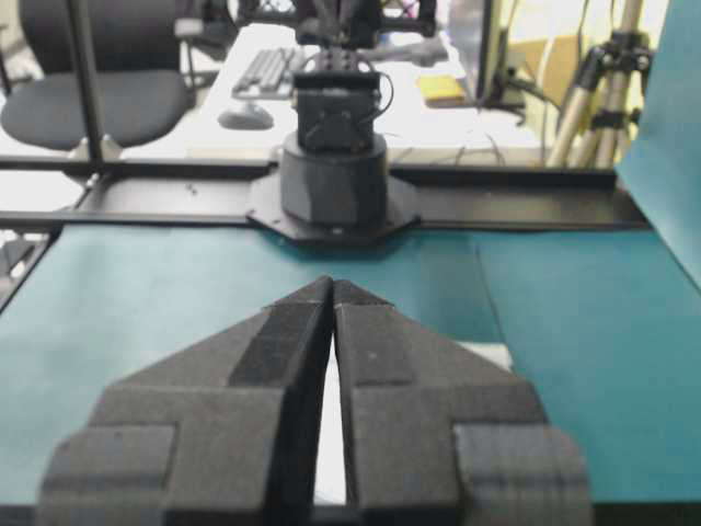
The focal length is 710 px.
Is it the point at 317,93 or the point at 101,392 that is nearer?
the point at 101,392

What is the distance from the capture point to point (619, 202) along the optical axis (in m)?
0.887

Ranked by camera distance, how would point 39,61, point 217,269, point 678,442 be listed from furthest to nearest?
point 39,61 → point 217,269 → point 678,442

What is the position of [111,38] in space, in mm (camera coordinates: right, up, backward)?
(-671, 671, -2035)

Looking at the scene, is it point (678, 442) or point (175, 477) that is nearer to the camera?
point (175, 477)

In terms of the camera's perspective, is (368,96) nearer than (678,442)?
No

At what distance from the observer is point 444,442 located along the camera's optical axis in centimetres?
7.6

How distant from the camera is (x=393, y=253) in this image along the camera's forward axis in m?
0.768

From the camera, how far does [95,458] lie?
0.081 meters

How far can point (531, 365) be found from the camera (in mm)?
613

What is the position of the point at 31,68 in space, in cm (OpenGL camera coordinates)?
(-105.4, 68.6, -238.1)

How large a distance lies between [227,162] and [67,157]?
0.694 feet

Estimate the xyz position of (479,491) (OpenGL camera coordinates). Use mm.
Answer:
(14, -23, -75)

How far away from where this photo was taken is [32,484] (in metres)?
0.493

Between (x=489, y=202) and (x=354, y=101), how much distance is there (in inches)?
9.91

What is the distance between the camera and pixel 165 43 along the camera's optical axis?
6.711 ft

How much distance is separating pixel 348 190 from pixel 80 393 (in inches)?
13.31

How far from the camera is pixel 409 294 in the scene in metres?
0.701

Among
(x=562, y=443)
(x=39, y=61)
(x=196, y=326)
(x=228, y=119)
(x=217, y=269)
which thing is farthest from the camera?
(x=39, y=61)

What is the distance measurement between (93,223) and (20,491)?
1.286 ft

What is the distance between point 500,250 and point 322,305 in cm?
66.9

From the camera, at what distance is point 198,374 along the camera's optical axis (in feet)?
0.316

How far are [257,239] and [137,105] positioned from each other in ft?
3.945
